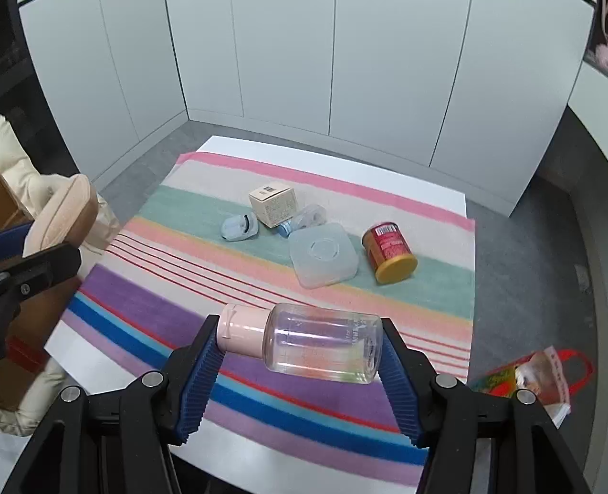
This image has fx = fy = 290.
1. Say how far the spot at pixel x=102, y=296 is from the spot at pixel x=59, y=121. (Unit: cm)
About 104.5 centimetres.
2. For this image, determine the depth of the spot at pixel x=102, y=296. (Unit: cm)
About 35.2 centimetres.
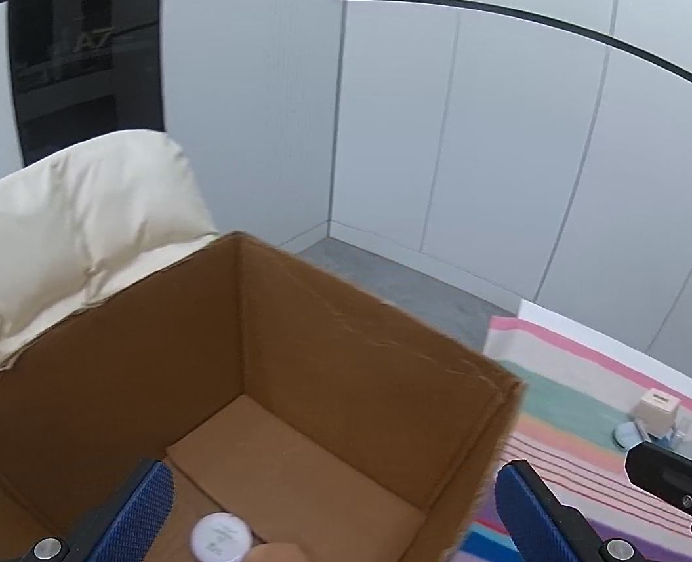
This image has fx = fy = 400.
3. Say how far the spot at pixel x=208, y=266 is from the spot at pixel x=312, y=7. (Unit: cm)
About 120.1 centimetres.
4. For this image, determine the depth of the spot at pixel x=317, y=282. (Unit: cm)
About 32.7 centimetres.
